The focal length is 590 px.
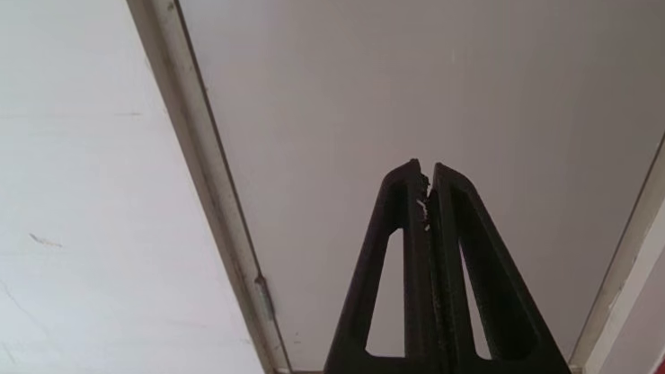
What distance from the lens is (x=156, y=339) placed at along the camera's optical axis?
0.936 meters

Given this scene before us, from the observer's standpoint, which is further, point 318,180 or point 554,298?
point 554,298

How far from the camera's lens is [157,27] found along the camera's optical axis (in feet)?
1.864

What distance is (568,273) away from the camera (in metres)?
0.810

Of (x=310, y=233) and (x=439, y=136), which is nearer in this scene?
(x=439, y=136)

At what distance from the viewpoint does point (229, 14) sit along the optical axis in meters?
0.556

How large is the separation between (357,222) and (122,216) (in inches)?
11.31

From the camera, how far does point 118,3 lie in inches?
20.47

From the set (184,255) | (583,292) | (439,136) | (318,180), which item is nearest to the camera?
(439,136)

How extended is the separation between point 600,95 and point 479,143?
13.6 centimetres

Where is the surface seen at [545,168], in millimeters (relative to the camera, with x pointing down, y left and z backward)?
(-22, -249, -669)

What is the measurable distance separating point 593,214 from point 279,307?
1.577 ft

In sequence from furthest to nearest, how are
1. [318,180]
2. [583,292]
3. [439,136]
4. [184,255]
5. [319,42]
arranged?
1. [583,292]
2. [184,255]
3. [318,180]
4. [439,136]
5. [319,42]

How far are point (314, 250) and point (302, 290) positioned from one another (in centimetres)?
10.3

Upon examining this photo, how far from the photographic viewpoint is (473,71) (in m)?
0.582

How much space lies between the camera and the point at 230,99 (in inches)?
24.68

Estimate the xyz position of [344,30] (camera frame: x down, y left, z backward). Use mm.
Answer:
(-149, -11, -558)

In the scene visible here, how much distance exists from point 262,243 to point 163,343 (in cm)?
28.9

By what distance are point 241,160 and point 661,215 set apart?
1.708ft

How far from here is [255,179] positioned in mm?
710

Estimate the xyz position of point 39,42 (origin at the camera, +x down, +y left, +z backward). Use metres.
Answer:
(-0.132, 0.268, -0.555)

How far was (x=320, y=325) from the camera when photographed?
938mm

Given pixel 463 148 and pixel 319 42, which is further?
pixel 463 148
